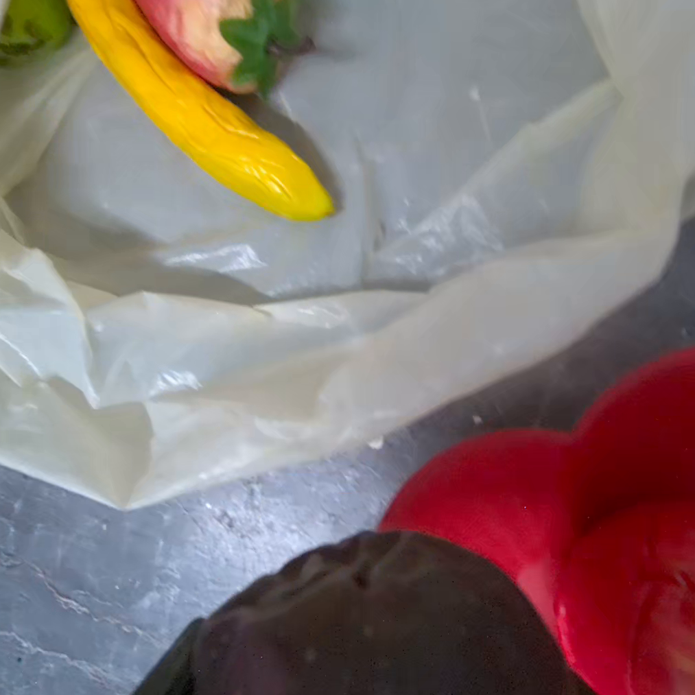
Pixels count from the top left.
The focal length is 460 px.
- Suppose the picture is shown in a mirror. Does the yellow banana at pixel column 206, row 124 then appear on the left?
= no
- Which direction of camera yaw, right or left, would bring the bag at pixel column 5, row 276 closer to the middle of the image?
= left
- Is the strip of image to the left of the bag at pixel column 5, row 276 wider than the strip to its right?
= no
